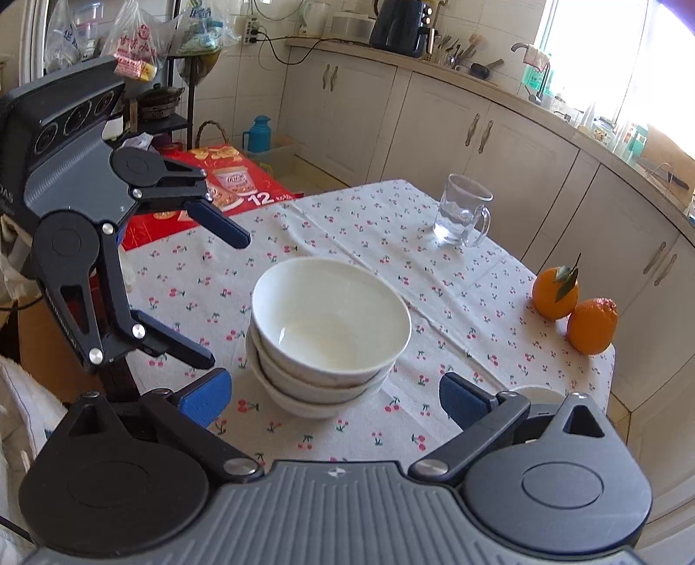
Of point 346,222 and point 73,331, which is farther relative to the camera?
point 346,222

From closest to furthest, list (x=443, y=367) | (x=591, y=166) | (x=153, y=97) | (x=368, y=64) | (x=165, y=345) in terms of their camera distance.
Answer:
(x=165, y=345) → (x=443, y=367) → (x=591, y=166) → (x=153, y=97) → (x=368, y=64)

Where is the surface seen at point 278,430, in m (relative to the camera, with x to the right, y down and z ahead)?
(-0.046, 0.104, 0.239)

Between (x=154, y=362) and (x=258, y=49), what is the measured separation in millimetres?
1793

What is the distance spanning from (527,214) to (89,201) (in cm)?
125.0

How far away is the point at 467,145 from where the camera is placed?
3.555 ft

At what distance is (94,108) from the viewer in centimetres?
12.1

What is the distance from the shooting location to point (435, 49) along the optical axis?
1.190m

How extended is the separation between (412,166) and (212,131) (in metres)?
1.050

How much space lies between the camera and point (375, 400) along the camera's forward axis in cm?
27.8

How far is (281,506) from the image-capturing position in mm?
43

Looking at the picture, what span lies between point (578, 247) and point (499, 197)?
360 mm

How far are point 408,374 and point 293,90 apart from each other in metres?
1.844

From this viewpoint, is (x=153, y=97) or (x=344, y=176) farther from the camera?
(x=344, y=176)

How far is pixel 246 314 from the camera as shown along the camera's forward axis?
317mm

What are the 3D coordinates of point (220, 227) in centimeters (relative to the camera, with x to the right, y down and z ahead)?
(-8.8, -5.4, 23.0)

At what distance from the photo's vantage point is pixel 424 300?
391 mm

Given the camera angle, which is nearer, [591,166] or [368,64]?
[591,166]

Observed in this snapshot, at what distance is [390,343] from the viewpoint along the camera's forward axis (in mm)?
221

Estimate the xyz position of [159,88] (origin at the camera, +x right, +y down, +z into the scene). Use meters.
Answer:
(-0.796, -0.946, 1.064)

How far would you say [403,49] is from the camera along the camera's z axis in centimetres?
109.7

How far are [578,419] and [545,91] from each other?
1.677 metres

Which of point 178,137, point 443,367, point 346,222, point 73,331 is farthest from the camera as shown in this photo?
point 178,137
